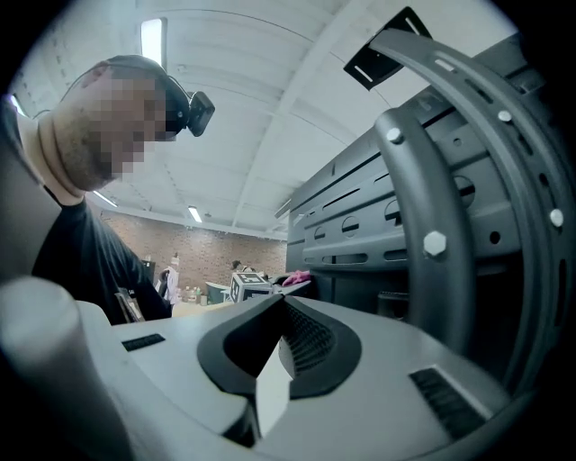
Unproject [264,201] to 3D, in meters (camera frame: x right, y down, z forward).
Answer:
(-0.534, -0.659, 3.184)

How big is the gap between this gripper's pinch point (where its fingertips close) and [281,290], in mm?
206

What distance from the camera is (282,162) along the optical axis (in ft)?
6.506

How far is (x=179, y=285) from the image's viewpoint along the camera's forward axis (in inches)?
126.62

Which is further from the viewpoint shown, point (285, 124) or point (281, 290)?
point (285, 124)

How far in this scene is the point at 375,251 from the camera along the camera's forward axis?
0.454 feet

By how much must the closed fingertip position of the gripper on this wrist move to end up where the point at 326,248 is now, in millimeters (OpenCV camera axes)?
(71, -22, 107)

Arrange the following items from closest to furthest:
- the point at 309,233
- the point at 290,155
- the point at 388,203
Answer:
the point at 388,203 < the point at 309,233 < the point at 290,155

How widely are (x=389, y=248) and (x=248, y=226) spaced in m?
4.728

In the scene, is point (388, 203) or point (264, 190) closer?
point (388, 203)

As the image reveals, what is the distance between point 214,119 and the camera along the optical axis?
122.4 cm

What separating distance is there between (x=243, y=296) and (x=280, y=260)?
15.910 ft

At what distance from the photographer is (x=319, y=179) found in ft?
1.429

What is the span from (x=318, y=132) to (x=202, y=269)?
4.457 m

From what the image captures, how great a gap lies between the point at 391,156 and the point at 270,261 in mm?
4909

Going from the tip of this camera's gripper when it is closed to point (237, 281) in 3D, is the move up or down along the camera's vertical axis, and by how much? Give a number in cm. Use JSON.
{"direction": "down", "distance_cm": 5.4}

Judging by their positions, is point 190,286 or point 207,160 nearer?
point 207,160

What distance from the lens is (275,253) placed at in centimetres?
495.8

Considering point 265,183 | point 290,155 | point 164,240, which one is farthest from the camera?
point 164,240

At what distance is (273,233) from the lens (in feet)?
15.836

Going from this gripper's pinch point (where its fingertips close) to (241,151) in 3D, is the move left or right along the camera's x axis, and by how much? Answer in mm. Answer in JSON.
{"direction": "left", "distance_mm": 637}

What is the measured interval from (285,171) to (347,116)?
1.253 m

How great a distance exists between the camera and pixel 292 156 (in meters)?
1.842

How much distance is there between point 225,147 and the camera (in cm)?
164.9

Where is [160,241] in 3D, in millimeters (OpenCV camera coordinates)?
(-3816, 394, 3242)

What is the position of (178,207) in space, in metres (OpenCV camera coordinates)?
(-3.026, -0.597, 3.209)

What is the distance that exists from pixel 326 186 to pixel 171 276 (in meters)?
2.096
